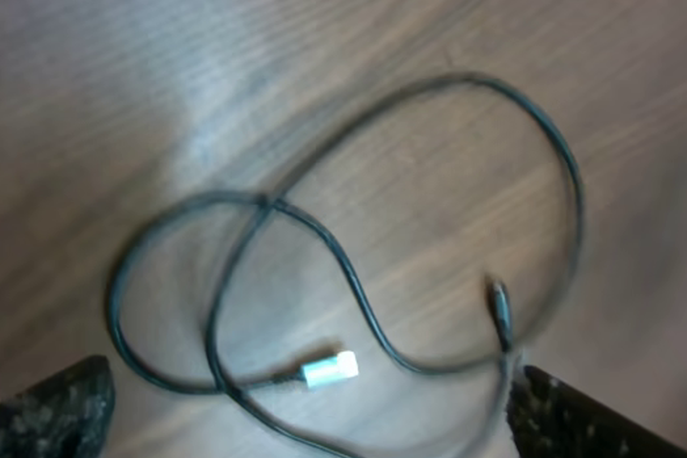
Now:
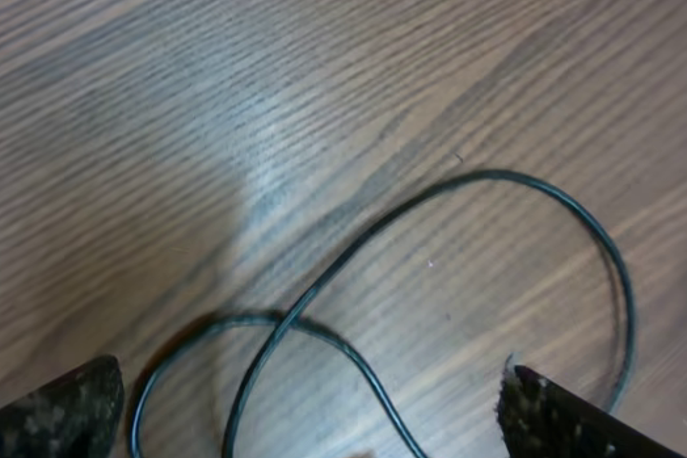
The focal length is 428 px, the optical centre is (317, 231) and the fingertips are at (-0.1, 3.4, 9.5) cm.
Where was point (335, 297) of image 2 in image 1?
[317, 184]
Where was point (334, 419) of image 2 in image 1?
[308, 303]
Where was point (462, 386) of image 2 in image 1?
[425, 281]
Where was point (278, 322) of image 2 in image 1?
[262, 205]
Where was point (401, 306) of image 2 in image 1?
[378, 199]
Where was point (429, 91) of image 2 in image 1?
out of view
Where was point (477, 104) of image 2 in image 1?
[470, 3]
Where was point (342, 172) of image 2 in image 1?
[335, 57]
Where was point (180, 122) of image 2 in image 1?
out of view
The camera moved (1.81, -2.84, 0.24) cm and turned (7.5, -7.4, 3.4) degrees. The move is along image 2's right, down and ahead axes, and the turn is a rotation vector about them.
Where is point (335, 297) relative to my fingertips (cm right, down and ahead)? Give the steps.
Match in image 1: (317, 184)
Lens distortion: small
Without the rotation = (317, 184) rotated by (-7.5, 7.4, -3.4) degrees = (371, 239)
Disparity in y = 239 - 297 = -58 px
Pixels from centre = 239 - 231 = 8 px
Depth = (focal length * move down - pixels from centre * move ahead) / disparity = (428 * (-2.84) - 8 * 0.24) / (-58) = (-1215.52 - 1.92) / (-58) = -1217.44 / (-58) = 21.0 cm
Right of the camera = (x - centre x) * depth / focal length = (335 - 317) * 21.0 / 428 = 0.9 cm
Down from the camera = (y - centre y) * depth / focal length = (297 - 231) * 21.0 / 428 = 3.2 cm
Offset = (right, down, depth) - fingertips = (0.9, 3.2, 21.0) - (-0.1, 3.4, 9.5) = (1.0, -0.2, 11.5) cm
Between the fingers? no
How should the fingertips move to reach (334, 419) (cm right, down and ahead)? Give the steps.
Match in image 1: (308, 303)
Lens distortion: small
Without the rotation = (308, 303) rotated by (-7.5, 7.4, -3.4) degrees = (370, 362)
Disparity in y = 362 - 419 = -57 px
Pixels from centre = 362 - 231 = 131 px
Depth = (focal length * move down - pixels from centre * move ahead) / disparity = (428 * (-2.84) - 131 * 0.24) / (-57) = (-1215.52 - 31.44) / (-57) = -1246.96 / (-57) = 21.9 cm
Right of the camera = (x - centre x) * depth / focal length = (334 - 317) * 21.9 / 428 = 0.9 cm
Down from the camera = (y - centre y) * depth / focal length = (419 - 231) * 21.9 / 428 = 9.6 cm
Offset = (right, down, depth) - fingertips = (0.9, 9.6, 21.9) - (-0.1, 3.4, 9.5) = (1.0, 6.2, 12.4) cm
Between the fingers? no
